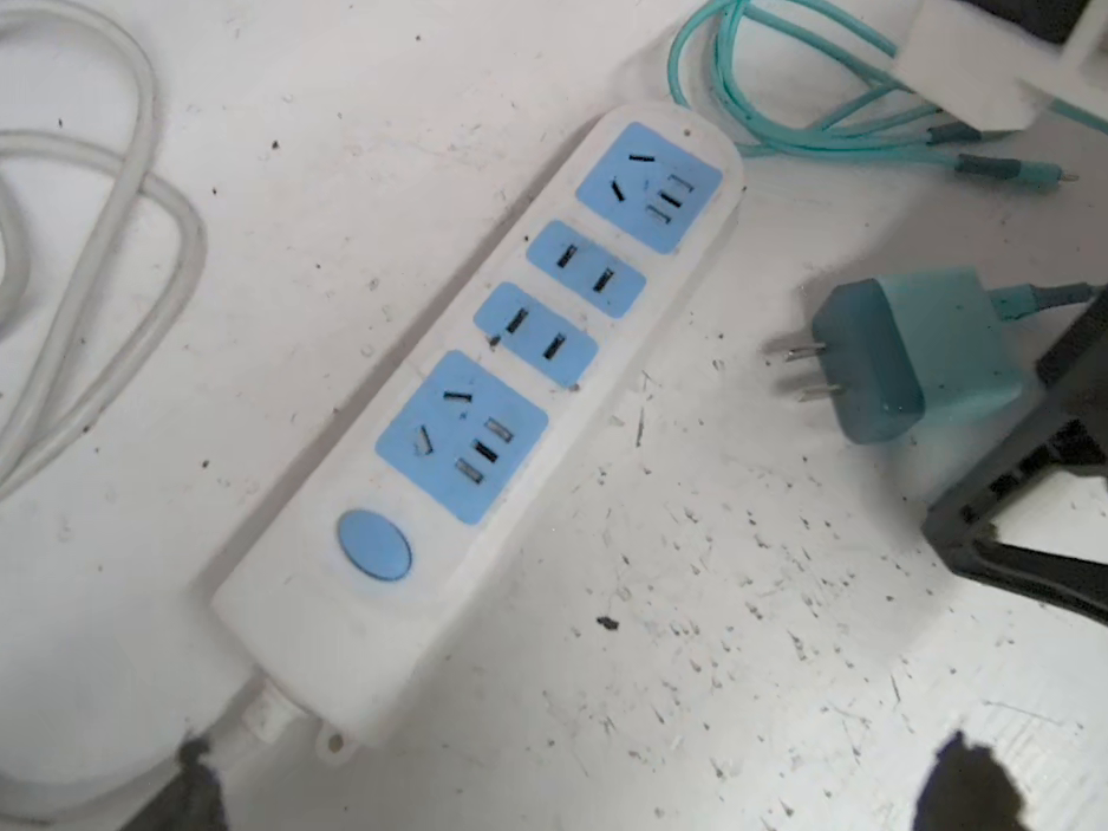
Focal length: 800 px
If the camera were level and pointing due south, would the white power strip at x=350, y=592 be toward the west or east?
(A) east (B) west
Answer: A
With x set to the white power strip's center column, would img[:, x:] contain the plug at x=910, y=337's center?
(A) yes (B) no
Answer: A
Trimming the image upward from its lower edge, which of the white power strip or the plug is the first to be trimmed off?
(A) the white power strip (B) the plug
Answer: A
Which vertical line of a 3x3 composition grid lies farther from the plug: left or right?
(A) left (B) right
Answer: A
